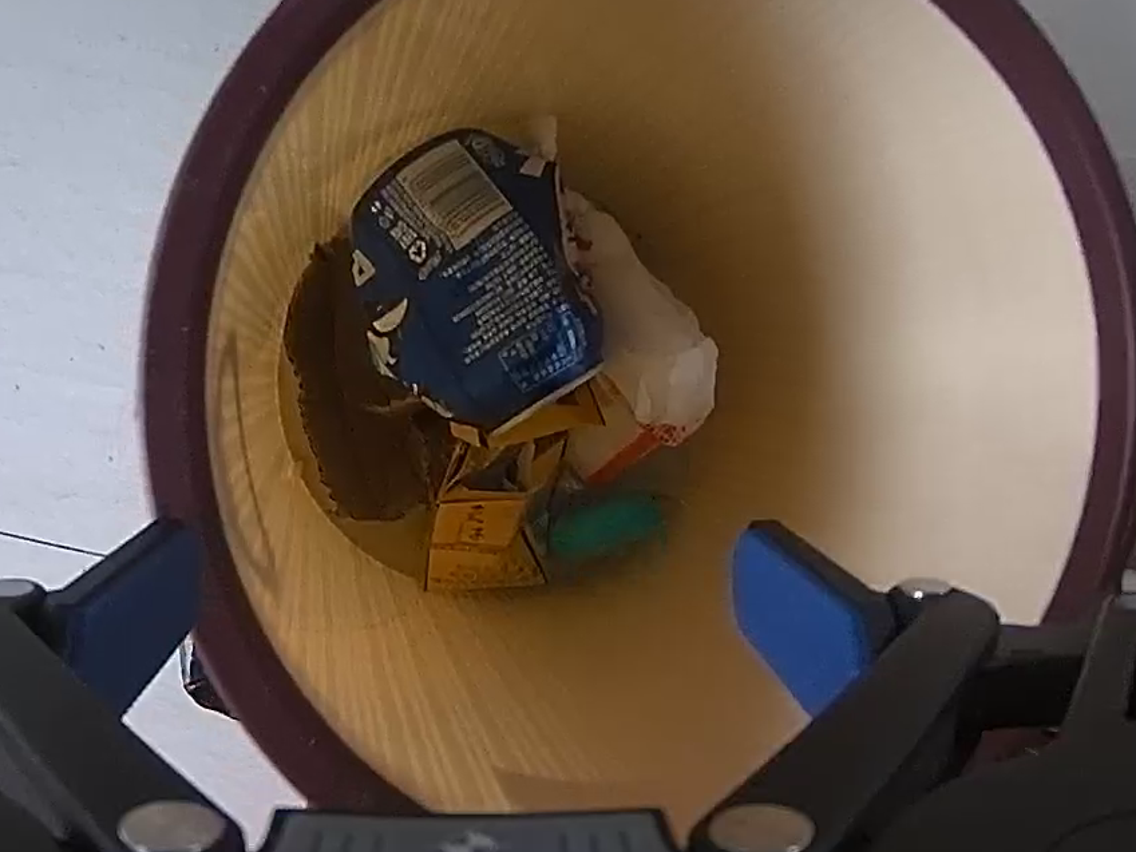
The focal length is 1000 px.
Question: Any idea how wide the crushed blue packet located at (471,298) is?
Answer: Somewhere near 7.7 centimeters.

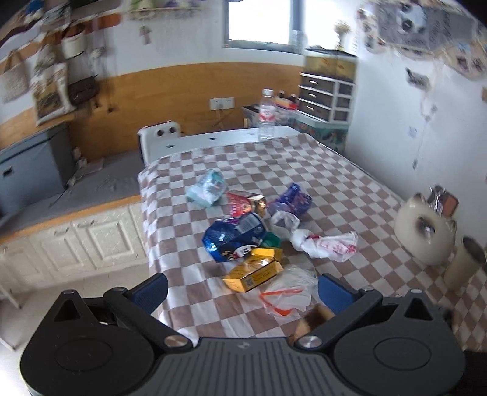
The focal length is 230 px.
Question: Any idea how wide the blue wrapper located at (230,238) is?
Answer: Somewhere near 7.2 centimeters.

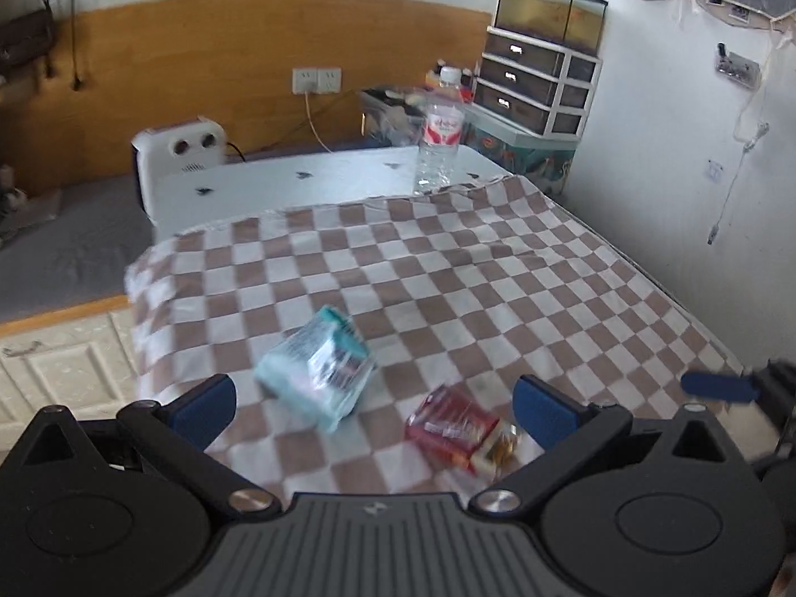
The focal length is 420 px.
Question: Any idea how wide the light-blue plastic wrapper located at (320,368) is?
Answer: Somewhere near 7.8 centimeters.

